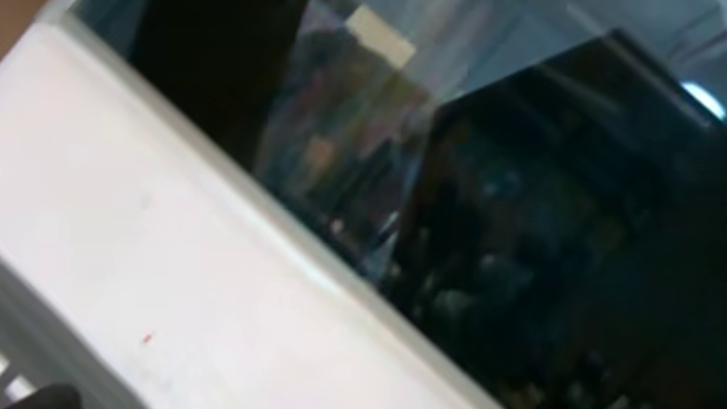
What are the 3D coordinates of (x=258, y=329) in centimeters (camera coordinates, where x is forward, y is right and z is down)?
(79.3, -12.0, 14.3)

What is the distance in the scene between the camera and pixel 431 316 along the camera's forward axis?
2.610 feet

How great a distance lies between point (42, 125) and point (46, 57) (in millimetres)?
82

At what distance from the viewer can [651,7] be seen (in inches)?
29.57

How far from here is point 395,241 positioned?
2.624ft

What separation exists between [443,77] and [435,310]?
27.4 cm

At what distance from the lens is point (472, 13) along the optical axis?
780 mm

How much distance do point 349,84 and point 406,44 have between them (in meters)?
0.08

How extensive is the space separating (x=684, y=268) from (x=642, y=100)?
0.20 metres

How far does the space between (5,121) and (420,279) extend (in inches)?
20.90

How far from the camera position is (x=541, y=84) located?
0.77 metres

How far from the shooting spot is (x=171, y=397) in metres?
0.81

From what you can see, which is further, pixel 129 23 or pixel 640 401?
pixel 129 23

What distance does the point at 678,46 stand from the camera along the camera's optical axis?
29.46 inches

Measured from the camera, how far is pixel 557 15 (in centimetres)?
76.6

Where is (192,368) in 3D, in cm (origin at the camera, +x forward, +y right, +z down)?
(80.2, -19.7, 19.0)

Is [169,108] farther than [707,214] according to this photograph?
Yes

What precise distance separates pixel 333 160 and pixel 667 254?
0.40m

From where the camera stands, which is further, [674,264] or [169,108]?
[169,108]

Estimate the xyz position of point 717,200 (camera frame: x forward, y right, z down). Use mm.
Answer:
(747, 406, -5)

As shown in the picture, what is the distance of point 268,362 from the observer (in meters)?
0.79
